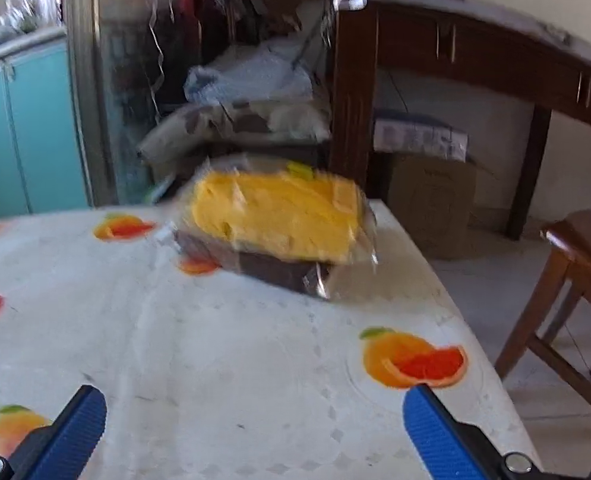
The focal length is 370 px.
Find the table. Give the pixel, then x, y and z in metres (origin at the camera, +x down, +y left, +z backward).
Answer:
[199, 363], at (0.072, 0.056, -0.201)

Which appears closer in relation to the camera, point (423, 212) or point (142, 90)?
point (142, 90)

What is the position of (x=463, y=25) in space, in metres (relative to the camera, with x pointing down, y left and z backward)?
(-0.319, -0.252, -0.428)

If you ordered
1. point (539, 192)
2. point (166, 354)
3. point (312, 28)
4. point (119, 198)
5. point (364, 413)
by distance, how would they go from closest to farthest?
1. point (364, 413)
2. point (166, 354)
3. point (119, 198)
4. point (312, 28)
5. point (539, 192)

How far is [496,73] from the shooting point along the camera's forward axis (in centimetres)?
46.2

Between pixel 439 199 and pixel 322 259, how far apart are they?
0.994 m

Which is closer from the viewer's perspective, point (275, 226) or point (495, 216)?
point (275, 226)

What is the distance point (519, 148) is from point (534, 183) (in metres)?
0.156

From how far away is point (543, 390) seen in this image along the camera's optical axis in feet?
2.346

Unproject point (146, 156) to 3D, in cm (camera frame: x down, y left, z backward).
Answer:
(-22.6, 38.0, -88.1)

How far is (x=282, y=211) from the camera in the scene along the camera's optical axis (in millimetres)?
241

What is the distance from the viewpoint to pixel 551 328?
78.7 cm

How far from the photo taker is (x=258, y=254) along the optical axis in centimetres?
26.0

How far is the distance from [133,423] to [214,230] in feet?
0.485

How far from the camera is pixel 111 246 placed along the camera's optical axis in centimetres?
31.2

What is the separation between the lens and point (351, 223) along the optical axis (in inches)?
8.94

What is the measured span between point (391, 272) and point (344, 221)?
93mm

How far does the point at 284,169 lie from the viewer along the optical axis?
0.256 metres
